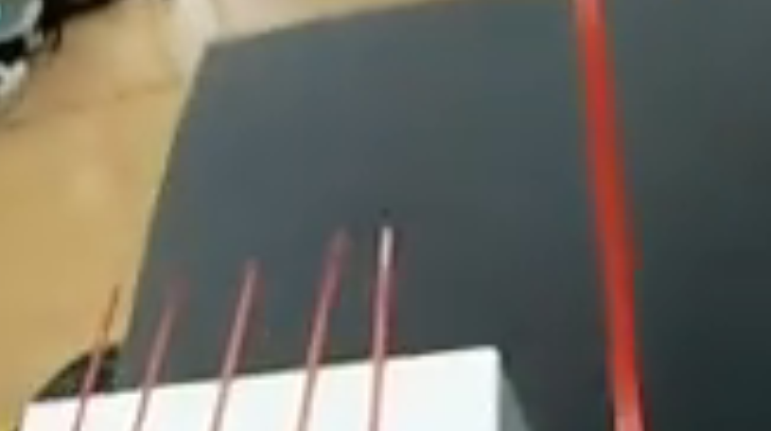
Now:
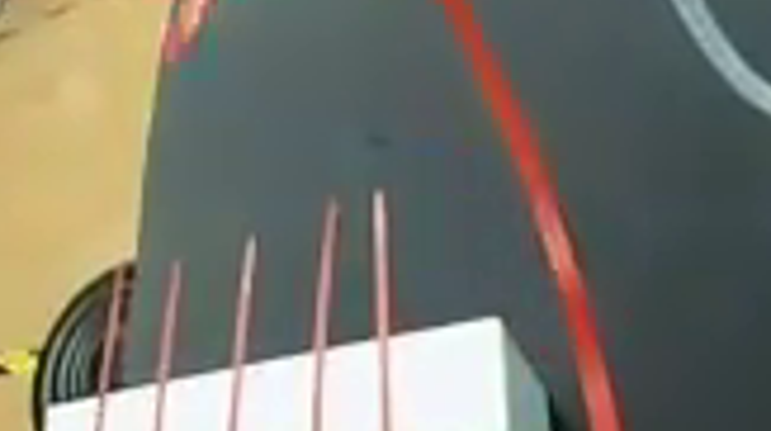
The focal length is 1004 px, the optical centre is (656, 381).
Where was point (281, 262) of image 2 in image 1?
[281, 287]
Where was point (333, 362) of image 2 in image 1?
[325, 379]
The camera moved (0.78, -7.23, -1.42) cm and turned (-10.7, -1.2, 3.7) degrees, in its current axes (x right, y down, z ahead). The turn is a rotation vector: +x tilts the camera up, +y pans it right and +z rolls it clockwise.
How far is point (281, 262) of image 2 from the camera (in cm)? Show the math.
Match in image 1: (281, 287)
Lens distortion: too large to triangulate
Depth ≈ 64.7 cm
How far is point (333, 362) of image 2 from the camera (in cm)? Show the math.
Match in image 1: (325, 379)
Lens distortion: too large to triangulate
Depth ≈ 49.0 cm
